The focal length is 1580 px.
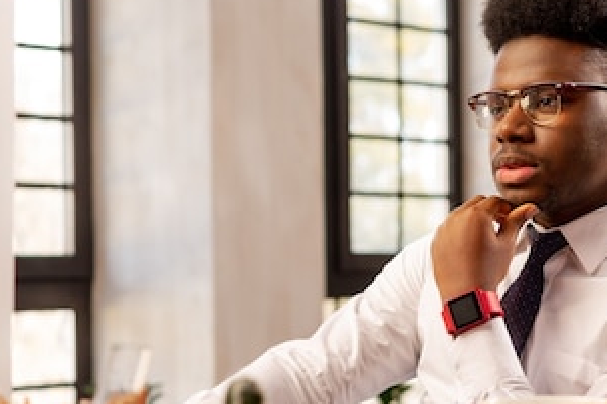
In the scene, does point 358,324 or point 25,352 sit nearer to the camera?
point 358,324

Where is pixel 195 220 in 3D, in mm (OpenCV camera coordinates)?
(-310, 52, 4544)

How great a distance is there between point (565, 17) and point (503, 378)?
56 cm

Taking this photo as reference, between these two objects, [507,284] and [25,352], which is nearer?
[507,284]

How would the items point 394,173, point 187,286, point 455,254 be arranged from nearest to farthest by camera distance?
point 455,254, point 187,286, point 394,173

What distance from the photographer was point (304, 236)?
15.9ft

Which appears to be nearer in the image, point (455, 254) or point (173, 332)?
point (455, 254)

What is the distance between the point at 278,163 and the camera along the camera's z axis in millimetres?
4742

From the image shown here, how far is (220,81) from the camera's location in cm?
454

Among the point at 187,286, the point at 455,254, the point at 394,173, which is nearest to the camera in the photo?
the point at 455,254

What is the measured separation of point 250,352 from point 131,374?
3600 mm

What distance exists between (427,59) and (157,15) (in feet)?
5.19

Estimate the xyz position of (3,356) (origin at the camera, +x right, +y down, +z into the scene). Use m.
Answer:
(-0.24, 0.12, 1.25)

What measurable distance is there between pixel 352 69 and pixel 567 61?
135 inches

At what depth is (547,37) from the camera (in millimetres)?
2151

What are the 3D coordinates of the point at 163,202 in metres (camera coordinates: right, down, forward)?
(-0.41, 0.00, 4.62)

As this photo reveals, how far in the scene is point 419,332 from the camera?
7.38 feet

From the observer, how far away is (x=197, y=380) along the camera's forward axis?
4.54 metres

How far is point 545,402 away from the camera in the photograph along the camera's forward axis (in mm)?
1198

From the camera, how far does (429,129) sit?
19.5 feet

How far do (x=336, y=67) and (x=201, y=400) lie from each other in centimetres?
356

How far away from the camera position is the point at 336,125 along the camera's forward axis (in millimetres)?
5443

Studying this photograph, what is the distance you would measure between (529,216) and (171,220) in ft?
8.64
